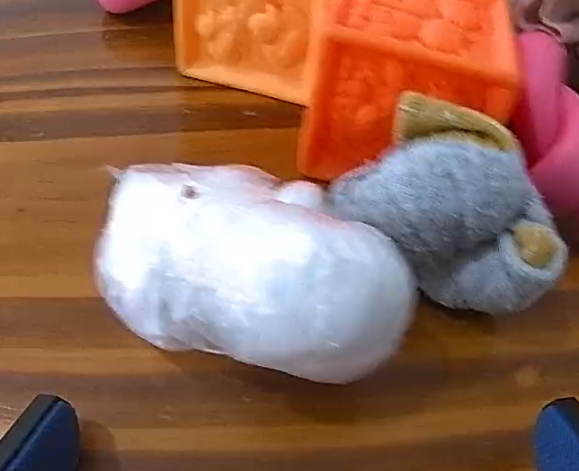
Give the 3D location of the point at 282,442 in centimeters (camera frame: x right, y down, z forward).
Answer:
(-0.2, 4.3, 11.0)

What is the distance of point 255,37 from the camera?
0.556 feet

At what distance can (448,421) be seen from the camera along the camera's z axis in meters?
0.117

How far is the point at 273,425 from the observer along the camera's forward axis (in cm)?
11.3

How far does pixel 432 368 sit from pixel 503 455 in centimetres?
2.7

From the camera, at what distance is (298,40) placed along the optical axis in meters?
0.166

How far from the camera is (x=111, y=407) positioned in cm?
11.0

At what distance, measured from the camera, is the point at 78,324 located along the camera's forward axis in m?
0.122

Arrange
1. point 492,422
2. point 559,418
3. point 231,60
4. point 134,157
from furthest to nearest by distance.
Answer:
1. point 231,60
2. point 134,157
3. point 492,422
4. point 559,418

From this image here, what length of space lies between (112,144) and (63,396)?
0.264ft

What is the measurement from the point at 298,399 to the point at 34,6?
20.3 centimetres

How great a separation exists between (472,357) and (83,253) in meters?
0.101

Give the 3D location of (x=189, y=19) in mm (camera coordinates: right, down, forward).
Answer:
(-33, -71, 172)

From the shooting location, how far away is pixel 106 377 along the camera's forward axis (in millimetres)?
115

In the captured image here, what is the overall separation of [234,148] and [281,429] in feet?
0.285

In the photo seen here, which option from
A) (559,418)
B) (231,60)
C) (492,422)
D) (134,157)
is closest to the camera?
(559,418)

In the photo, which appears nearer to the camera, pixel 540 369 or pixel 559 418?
pixel 559 418

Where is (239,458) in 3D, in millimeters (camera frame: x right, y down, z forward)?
(-10, 46, 107)

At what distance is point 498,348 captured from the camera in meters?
0.130

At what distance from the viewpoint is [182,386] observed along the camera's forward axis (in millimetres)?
116

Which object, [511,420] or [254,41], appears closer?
[511,420]

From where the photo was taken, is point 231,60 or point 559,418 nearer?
point 559,418

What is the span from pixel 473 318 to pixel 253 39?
10.9 centimetres
